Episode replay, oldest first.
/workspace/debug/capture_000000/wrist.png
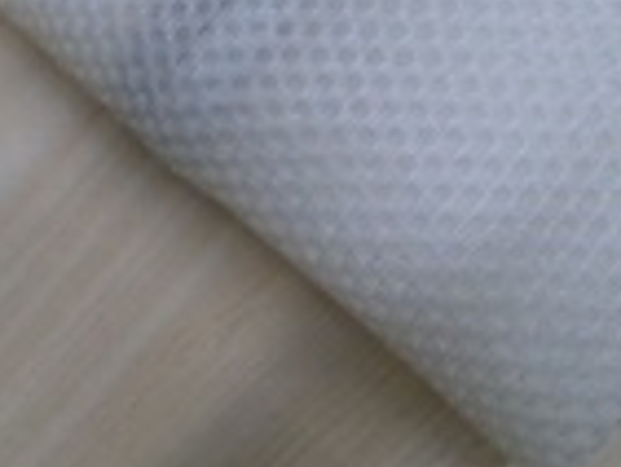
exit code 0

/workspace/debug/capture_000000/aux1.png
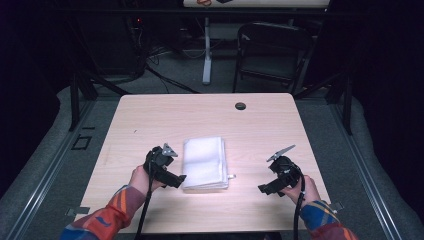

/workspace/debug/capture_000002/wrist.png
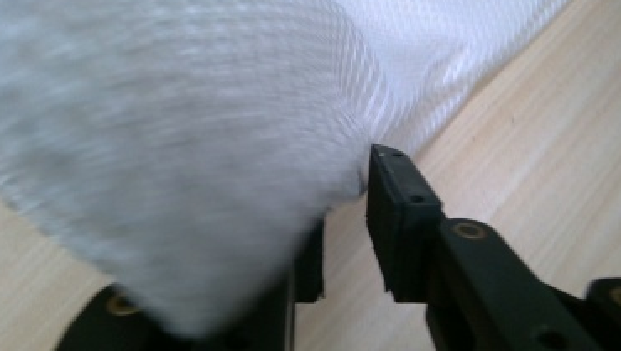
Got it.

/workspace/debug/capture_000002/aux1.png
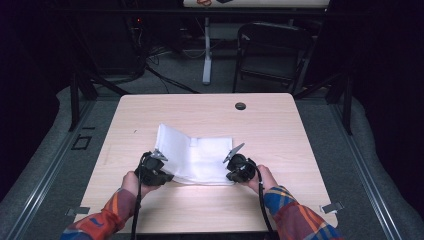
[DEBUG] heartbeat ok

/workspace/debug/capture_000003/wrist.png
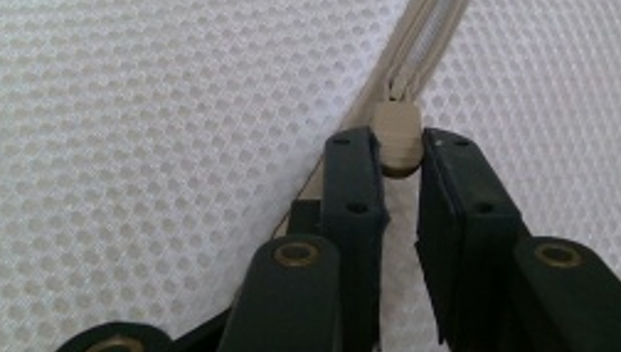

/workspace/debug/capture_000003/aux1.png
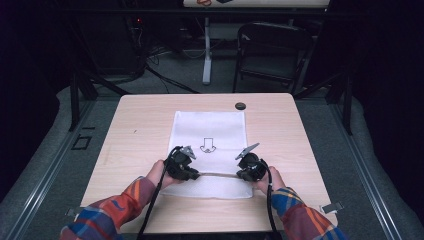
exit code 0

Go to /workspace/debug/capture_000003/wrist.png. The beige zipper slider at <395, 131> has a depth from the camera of eleven centimetres.
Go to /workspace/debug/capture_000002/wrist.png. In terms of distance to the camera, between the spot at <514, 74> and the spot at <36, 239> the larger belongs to the spot at <514, 74>.
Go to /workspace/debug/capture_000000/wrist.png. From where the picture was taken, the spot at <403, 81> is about fifteen centimetres away.
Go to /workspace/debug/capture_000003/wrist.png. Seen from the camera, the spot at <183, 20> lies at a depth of fourteen centimetres.
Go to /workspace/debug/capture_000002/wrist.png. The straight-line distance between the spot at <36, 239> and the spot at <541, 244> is twenty centimetres.
